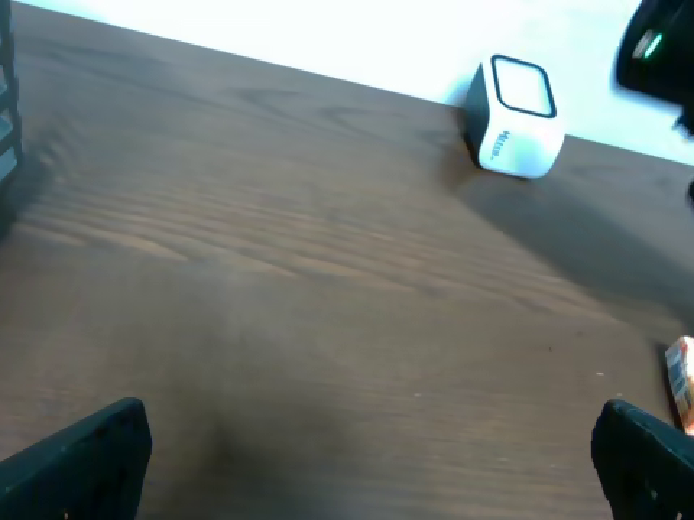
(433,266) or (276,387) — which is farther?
(433,266)

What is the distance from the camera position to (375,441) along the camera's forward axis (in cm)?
25.0

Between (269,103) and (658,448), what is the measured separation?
18.99 inches

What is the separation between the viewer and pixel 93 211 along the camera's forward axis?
324 mm

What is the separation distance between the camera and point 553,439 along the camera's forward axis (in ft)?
0.902

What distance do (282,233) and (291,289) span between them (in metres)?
0.056

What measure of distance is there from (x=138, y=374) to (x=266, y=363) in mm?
67

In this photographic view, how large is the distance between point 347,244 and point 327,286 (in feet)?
0.163

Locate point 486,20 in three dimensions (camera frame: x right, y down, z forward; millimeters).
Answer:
(163, -280, 540)

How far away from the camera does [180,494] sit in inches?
8.28

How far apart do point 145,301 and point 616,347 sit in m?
0.334

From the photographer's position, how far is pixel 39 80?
423 millimetres

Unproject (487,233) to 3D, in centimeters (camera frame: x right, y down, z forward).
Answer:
(12.7, -2.4, 41.6)

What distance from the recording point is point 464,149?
0.525 metres

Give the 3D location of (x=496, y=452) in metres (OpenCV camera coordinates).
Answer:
(0.085, 0.109, 0.261)

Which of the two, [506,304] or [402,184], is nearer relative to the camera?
[506,304]

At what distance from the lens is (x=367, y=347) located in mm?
294

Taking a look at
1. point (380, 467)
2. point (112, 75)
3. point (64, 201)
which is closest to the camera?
point (380, 467)

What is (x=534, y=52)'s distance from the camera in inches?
22.18

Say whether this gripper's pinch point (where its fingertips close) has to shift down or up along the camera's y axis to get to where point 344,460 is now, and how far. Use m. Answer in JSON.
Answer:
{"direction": "down", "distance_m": 0.068}

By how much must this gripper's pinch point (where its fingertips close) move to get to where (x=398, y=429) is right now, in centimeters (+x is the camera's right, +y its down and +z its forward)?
(2.5, 6.0, 16.3)

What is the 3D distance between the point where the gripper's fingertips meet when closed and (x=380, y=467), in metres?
0.162

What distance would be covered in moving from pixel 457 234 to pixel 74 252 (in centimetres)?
28.5

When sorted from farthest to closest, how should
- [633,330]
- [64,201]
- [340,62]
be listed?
[340,62] → [633,330] → [64,201]

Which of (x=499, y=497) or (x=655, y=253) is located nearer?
(x=499, y=497)

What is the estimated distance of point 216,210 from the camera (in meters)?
0.353

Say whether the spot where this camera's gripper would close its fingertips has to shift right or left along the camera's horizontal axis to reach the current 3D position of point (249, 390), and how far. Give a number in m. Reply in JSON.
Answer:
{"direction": "left", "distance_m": 0.056}
